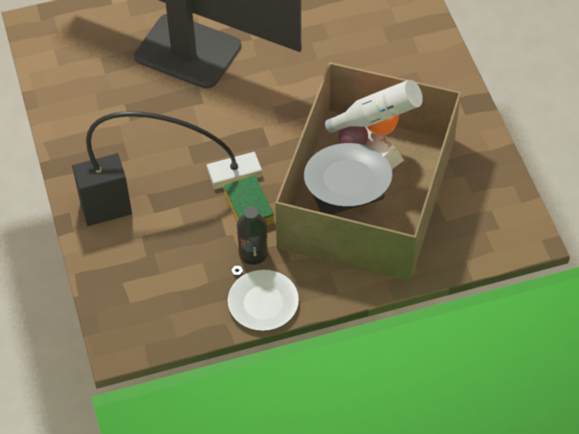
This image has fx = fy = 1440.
distance the spot at (404, 242) to the plate @ (263, 299) = 0.33 m
the plate @ (263, 299) camera depth = 3.05 m
distance from the ball @ (353, 135) to the sponge @ (248, 197) = 0.27 m
the ball @ (353, 135) distance to camera = 3.14 m
camera depth of the sponge @ (248, 197) = 3.16 m
true distance the spot at (279, 147) to the spot at (226, 80) = 0.24 m
the spot at (129, 173) camera depth = 3.25 m
